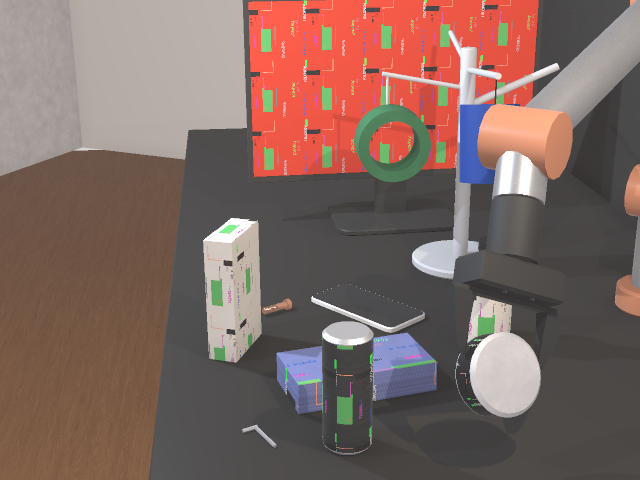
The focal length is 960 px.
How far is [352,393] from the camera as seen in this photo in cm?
98.0

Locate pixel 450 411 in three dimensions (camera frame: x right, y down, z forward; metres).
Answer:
(0.149, 0.196, 1.093)

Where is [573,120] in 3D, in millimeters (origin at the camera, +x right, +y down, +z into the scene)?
(276, -130, 1042)

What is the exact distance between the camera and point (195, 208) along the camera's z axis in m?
1.83

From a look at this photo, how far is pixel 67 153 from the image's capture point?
5.54 meters

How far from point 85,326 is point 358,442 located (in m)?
2.42

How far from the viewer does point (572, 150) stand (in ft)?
6.66

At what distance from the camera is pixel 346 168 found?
1711mm

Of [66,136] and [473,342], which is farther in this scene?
[66,136]

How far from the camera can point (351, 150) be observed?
1702 millimetres

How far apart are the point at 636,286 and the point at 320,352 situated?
490 mm

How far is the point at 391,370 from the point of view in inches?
43.73

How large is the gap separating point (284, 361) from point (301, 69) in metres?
0.67

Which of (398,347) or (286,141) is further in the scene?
(286,141)

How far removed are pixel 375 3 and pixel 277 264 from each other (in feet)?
1.56

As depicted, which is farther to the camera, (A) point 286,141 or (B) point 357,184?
(B) point 357,184

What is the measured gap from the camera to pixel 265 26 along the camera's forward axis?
1.61 m
